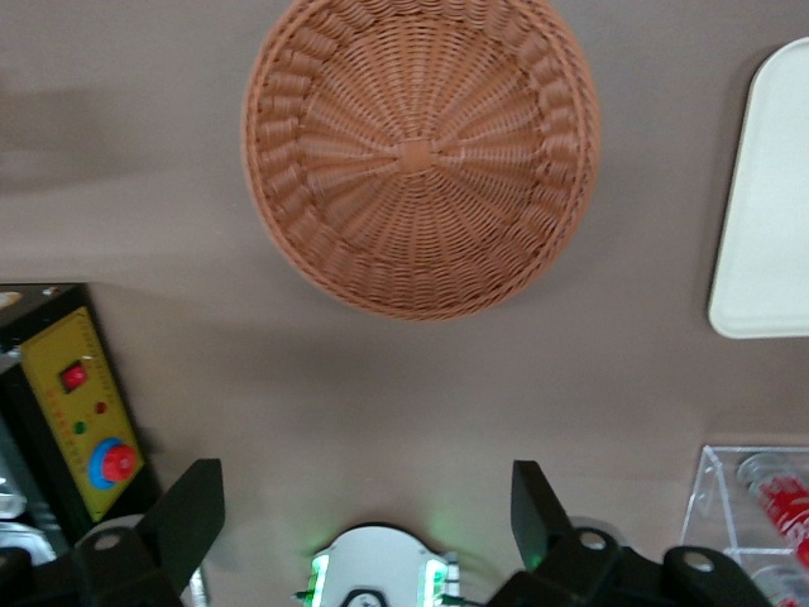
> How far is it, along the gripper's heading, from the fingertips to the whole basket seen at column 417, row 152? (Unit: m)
0.302 m
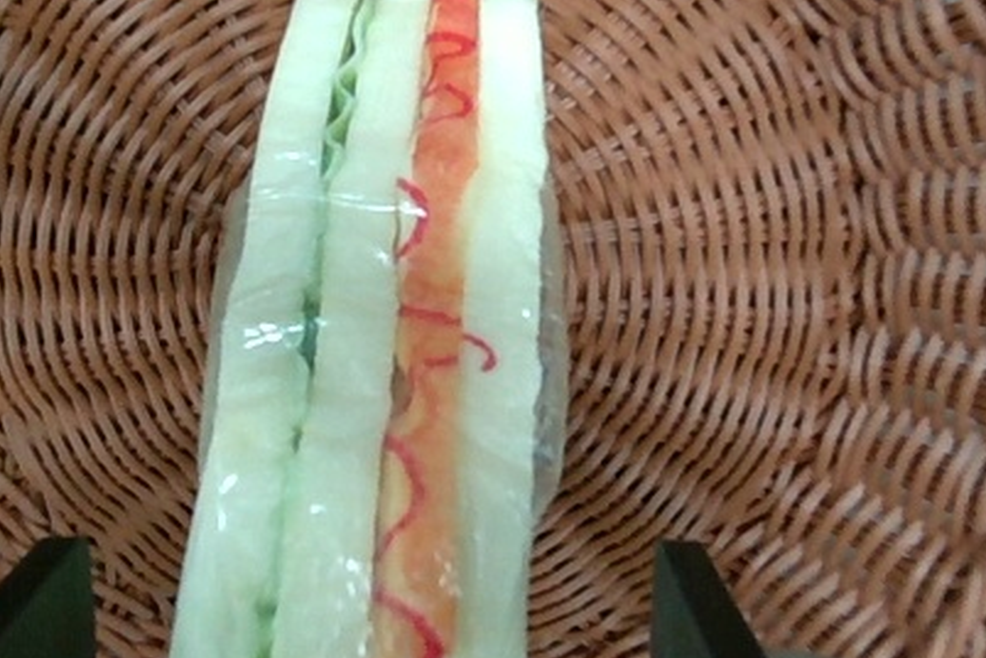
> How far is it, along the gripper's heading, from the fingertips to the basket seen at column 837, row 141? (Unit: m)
0.063 m
